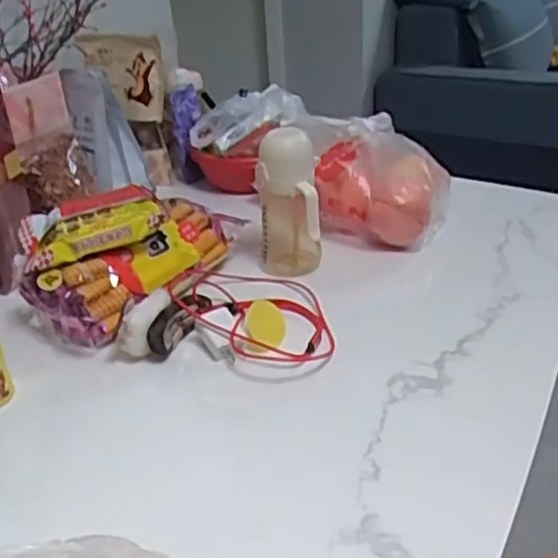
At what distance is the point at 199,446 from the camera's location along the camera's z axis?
23.67 inches

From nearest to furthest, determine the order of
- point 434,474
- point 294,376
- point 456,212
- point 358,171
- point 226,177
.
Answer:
point 434,474 < point 294,376 < point 358,171 < point 456,212 < point 226,177

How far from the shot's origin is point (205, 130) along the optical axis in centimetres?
100.6

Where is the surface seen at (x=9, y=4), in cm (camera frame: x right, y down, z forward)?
(-39.4, -40.0, 97.8)

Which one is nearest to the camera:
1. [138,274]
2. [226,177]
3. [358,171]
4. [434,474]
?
[434,474]

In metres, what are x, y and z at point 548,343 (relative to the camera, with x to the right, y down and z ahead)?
(0.274, 0.066, 0.674)

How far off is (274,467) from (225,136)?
0.564m

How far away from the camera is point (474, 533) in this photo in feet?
1.576

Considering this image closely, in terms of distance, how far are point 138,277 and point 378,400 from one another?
0.300 metres

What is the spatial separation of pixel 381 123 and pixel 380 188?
0.107 m

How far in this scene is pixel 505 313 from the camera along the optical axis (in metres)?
0.714

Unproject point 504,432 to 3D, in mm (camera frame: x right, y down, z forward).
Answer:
(194, 133, 571)

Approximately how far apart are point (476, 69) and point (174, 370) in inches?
81.24

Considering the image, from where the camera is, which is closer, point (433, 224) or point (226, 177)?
point (433, 224)

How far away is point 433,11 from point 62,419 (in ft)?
7.023

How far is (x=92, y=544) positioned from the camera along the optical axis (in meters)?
0.391

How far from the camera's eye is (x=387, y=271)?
2.826ft

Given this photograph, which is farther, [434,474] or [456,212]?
[456,212]

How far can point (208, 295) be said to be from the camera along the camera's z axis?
2.499ft

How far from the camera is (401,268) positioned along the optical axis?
0.867 metres

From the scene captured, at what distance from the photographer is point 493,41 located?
2377 millimetres

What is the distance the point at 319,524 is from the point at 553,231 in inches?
20.11

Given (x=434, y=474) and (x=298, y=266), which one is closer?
(x=434, y=474)
